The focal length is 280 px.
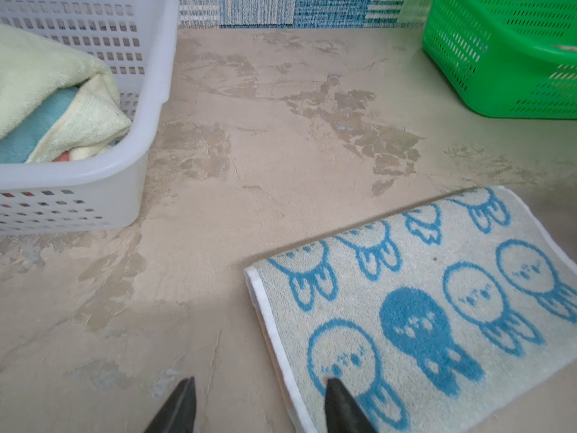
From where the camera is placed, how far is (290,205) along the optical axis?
265 millimetres

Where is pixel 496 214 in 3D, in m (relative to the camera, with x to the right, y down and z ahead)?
(0.189, -0.003, 0.276)

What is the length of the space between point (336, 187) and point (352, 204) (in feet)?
0.07

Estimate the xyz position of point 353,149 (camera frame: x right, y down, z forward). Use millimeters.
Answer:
(71, -71, 320)

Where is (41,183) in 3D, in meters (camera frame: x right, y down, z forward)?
(-0.115, -0.014, 0.118)

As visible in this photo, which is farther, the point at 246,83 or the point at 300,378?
the point at 246,83

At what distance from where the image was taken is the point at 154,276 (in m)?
0.21

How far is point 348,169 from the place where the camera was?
0.30 meters

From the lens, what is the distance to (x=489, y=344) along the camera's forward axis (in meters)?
0.22

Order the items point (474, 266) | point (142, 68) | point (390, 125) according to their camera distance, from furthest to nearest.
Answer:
point (390, 125)
point (142, 68)
point (474, 266)

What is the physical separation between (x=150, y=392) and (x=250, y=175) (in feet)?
0.61

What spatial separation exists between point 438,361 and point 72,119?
12.14 inches

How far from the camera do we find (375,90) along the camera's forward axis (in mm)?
395

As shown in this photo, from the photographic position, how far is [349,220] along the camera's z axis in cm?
26.9

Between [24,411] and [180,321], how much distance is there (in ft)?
0.32

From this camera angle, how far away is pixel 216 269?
22.0cm

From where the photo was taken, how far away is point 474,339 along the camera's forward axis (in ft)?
0.72

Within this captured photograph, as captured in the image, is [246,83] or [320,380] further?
[246,83]

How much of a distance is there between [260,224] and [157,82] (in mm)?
132

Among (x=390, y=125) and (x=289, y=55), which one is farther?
(x=289, y=55)

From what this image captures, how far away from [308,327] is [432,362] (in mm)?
88

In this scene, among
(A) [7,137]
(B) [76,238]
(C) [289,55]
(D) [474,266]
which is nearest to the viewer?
(A) [7,137]

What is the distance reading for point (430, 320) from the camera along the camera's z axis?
22.1cm
